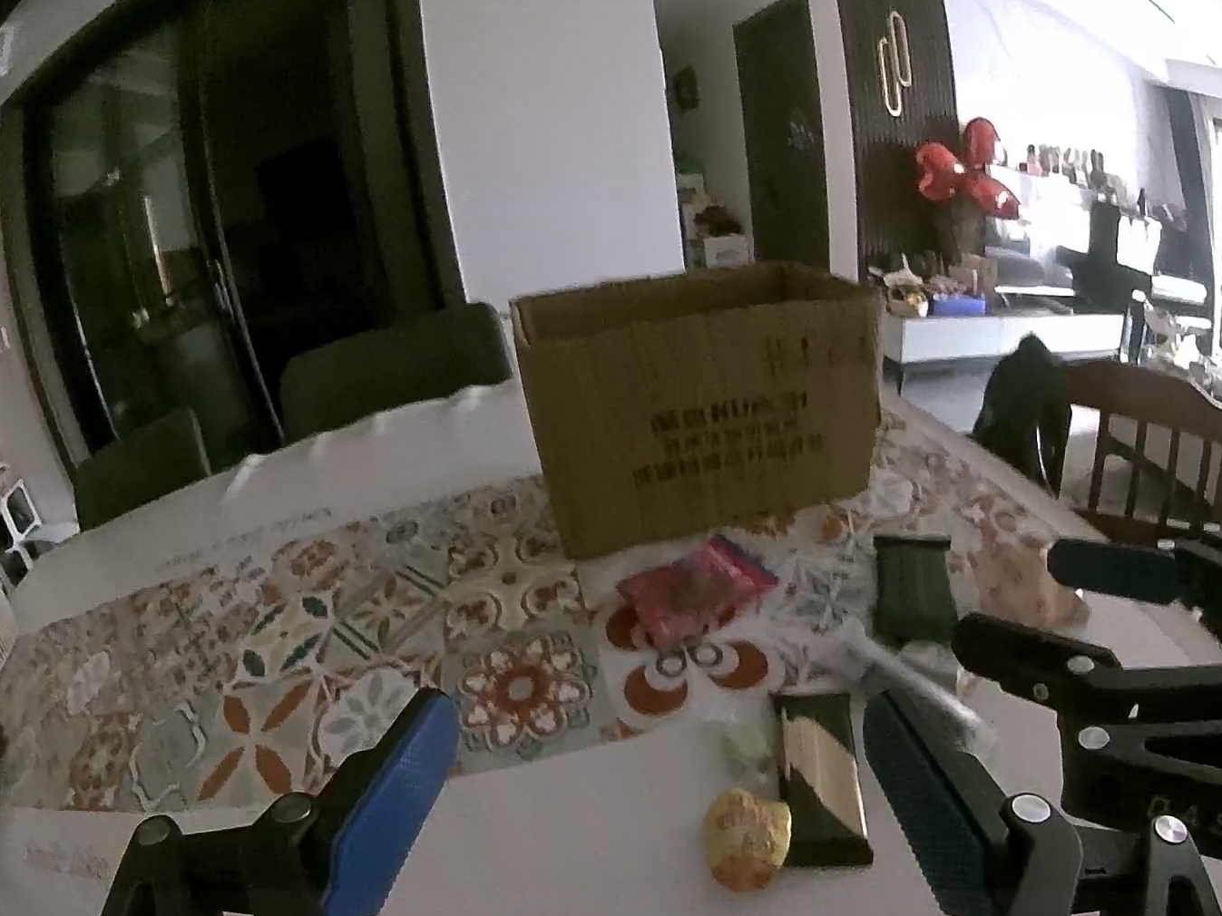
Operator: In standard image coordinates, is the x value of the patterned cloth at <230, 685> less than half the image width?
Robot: Yes.
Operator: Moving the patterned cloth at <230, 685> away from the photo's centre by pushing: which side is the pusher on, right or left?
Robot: Right.
